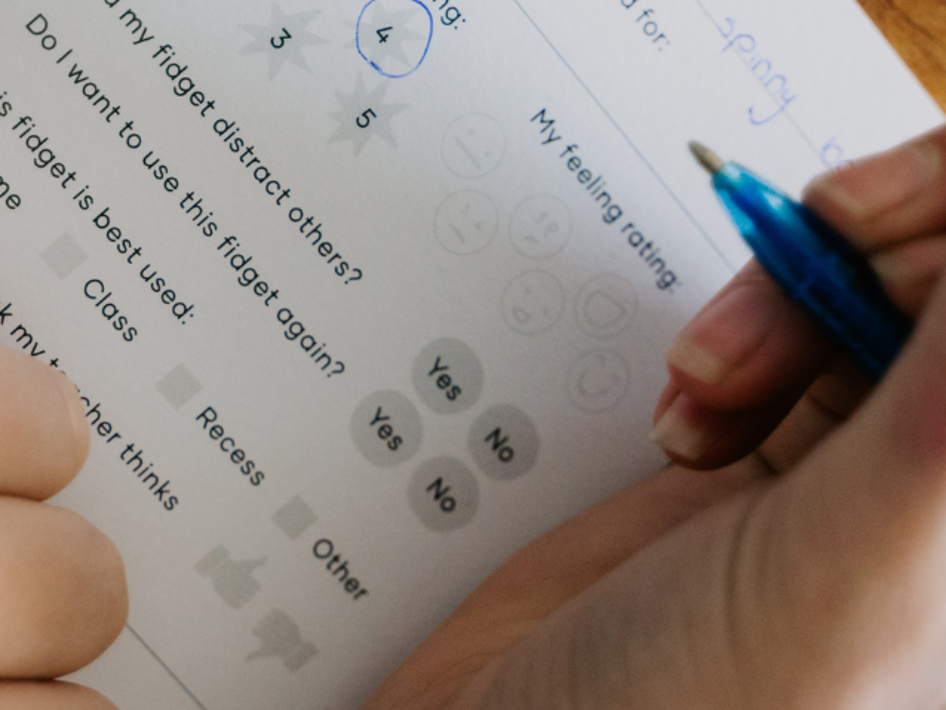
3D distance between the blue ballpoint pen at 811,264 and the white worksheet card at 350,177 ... 2.1 inches
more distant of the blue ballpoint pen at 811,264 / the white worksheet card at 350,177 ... the white worksheet card
